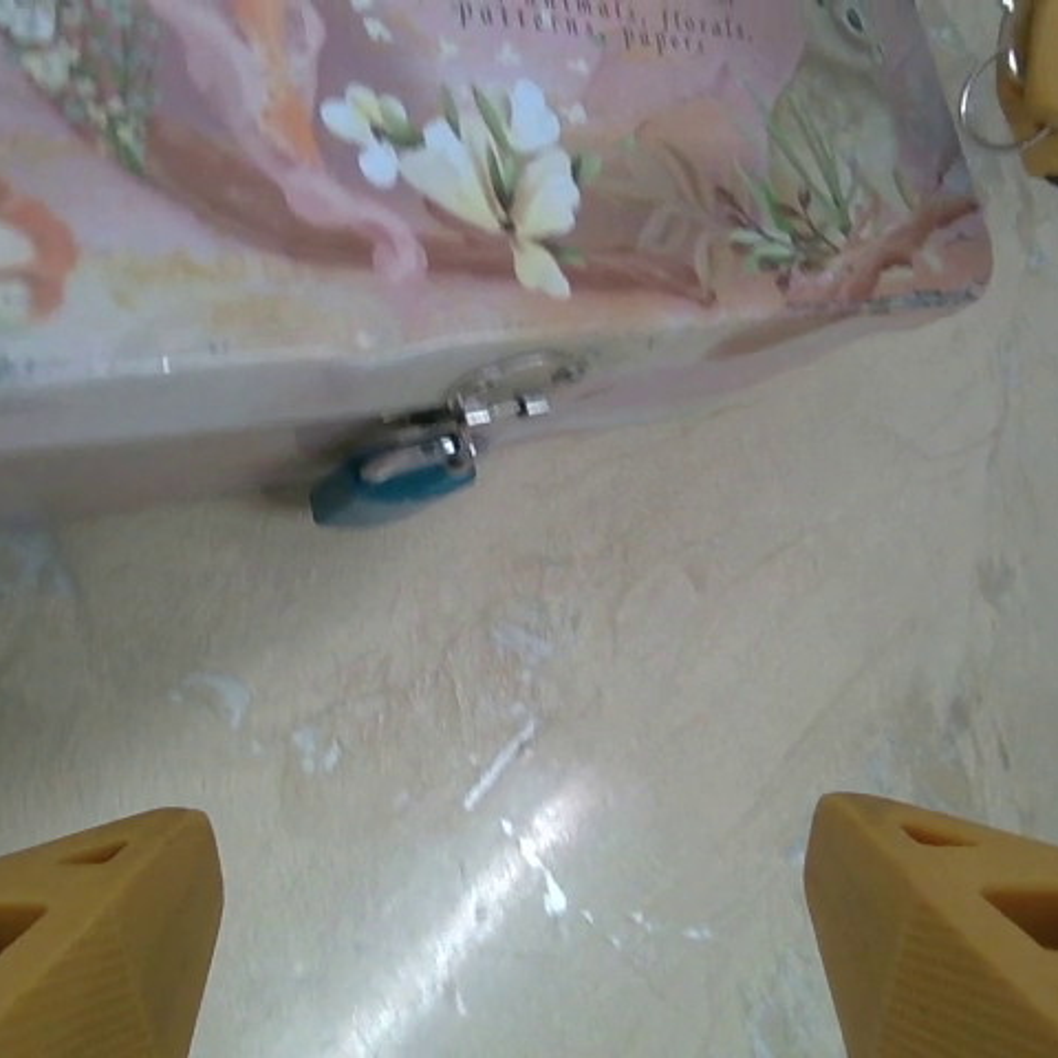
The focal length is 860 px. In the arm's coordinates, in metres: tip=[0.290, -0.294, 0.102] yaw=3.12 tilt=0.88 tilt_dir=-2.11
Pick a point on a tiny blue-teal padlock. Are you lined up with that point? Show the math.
Tiny blue-teal padlock: at (386, 483)
Spot straight below the gripper: (274, 803)
Gap right in the image ≈ 0.004 m
Gap up in the image ≈ 0.054 m
Image right, in the arm's axes = (cos(yaw), sin(yaw)) = (cos(3.12), sin(3.12)) = (-1.000, 0.022)
Image up, in the arm's axes = (-sin(yaw), cos(yaw)) = (-0.022, -1.000)
Move = gap right * image right + gap up * image up = 0.004 * (-1.000, 0.022) + 0.054 * (-0.022, -1.000) = (-0.005, -0.054) m
Target = tip + move = (0.290, -0.294) + (-0.005, -0.054) = (0.285, -0.348) m
Length of the move = sqrt((-0.005)^2 + (-0.054)^2) = 0.054 m
Lined up (within 0.02 m)? 0.054 >= 0.02, so no
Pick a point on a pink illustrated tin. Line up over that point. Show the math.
Pink illustrated tin: at (466, 179)
Spot straight below the gripper: (274, 803)
Gap right in the image ≈ -0.007 m, after correcting for the viewing angle (in raw pixels, the point is right of the landing spot)
Gap up in the image ≈ 0.081 m
Image right, in the arm's axes = (cos(yaw), sin(yaw)) = (cos(3.12), sin(3.12)) = (-1.000, 0.022)
Image up, in the arm's axes = (-sin(yaw), cos(yaw)) = (-0.022, -1.000)
Move = gap right * image right + gap up * image up = -0.007 * (-1.000, 0.022) + 0.081 * (-0.022, -1.000) = (0.005, -0.081) m
Target = tip + move = (0.290, -0.294) + (0.005, -0.081) = (0.295, -0.375) m
Length of the move = sqrt(0.005^2 + (-0.081)^2) = 0.081 m
Lined up to begin with (within 0.02 m)? 0.081 >= 0.02, so no
